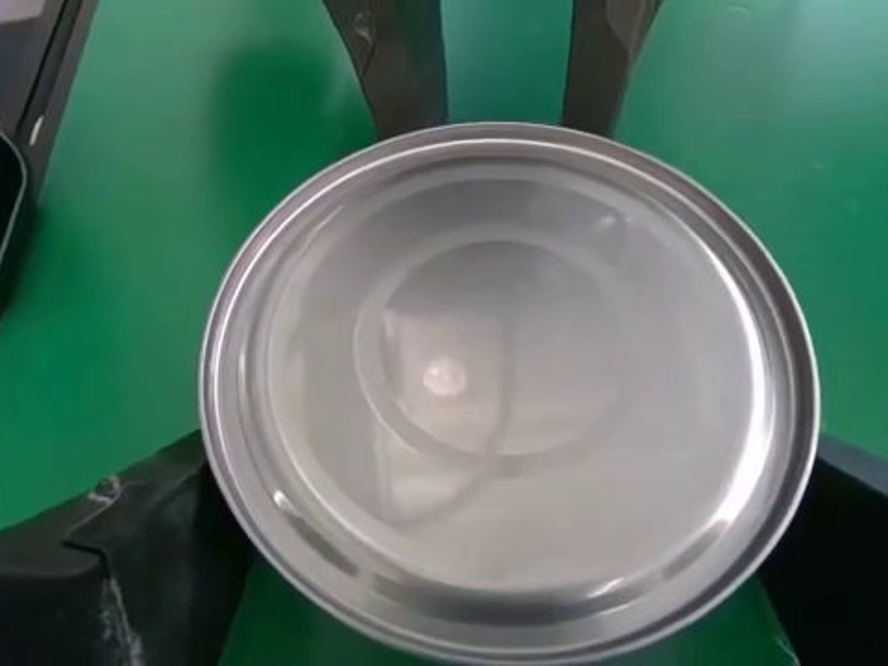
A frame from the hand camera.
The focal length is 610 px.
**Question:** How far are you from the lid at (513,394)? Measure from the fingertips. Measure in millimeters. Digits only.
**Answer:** 25

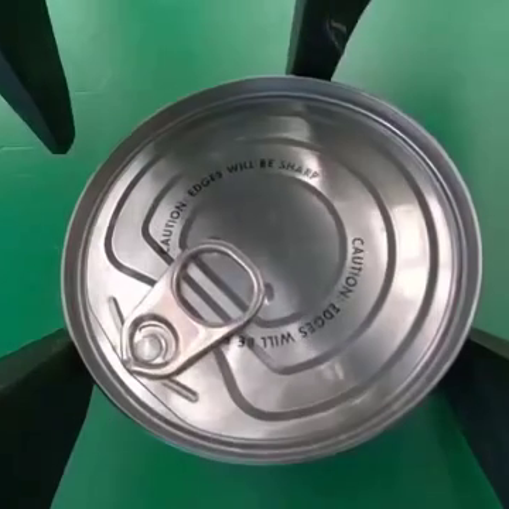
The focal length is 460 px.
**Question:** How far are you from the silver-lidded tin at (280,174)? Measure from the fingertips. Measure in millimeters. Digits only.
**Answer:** 42

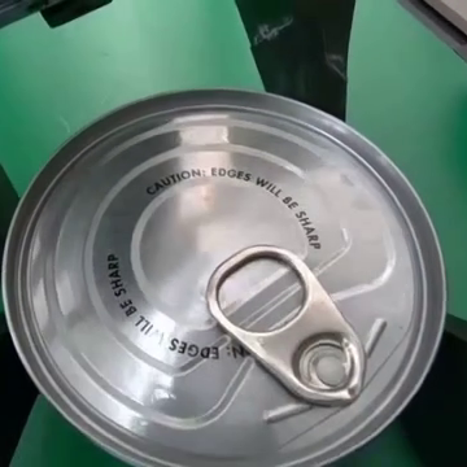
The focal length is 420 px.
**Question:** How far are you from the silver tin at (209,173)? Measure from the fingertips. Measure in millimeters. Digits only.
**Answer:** 37

